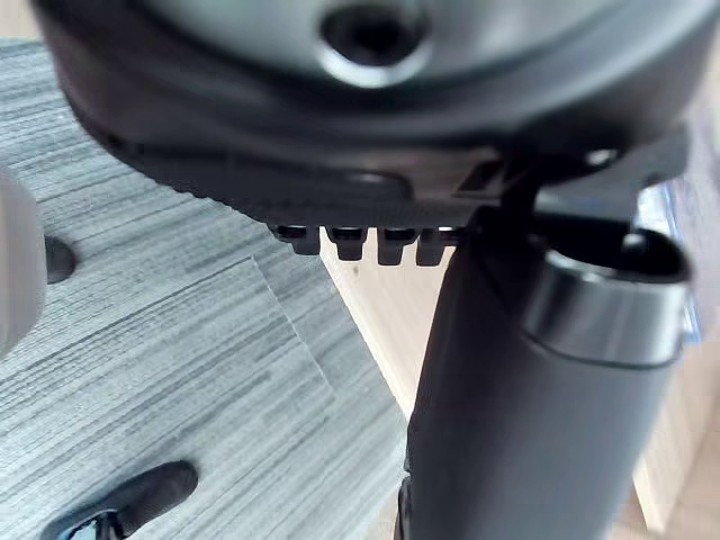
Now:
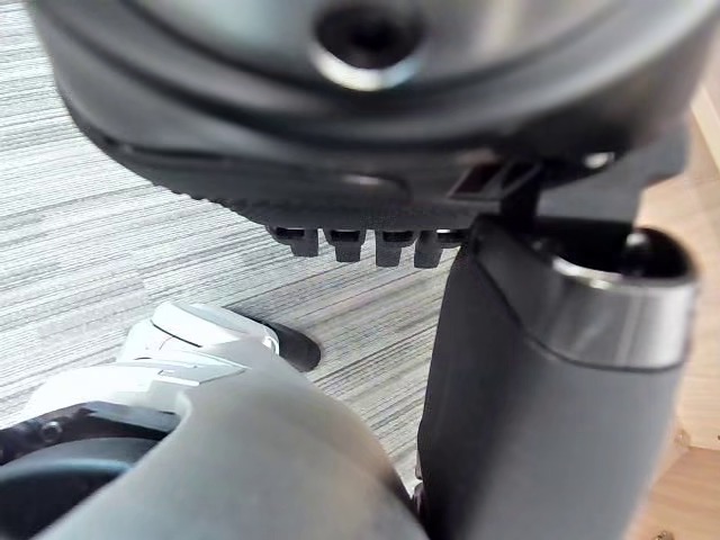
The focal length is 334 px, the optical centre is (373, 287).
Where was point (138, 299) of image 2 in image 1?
out of view
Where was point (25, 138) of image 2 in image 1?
out of view
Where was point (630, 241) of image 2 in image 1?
on the gripper
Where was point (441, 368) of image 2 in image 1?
on the gripper
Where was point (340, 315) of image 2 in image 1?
[97, 256]
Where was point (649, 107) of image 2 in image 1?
on the gripper
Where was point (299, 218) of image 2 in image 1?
on the gripper
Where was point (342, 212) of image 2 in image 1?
on the gripper
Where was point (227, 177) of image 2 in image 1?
on the gripper
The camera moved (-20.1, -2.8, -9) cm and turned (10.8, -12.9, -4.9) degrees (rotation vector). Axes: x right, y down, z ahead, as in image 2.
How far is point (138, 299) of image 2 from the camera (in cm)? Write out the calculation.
Same point in image 1: out of view, so can't triangulate
Depth: about 51.5 cm
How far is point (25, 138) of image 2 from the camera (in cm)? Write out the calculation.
Same point in image 1: out of view, so can't triangulate
Depth: about 49.3 cm
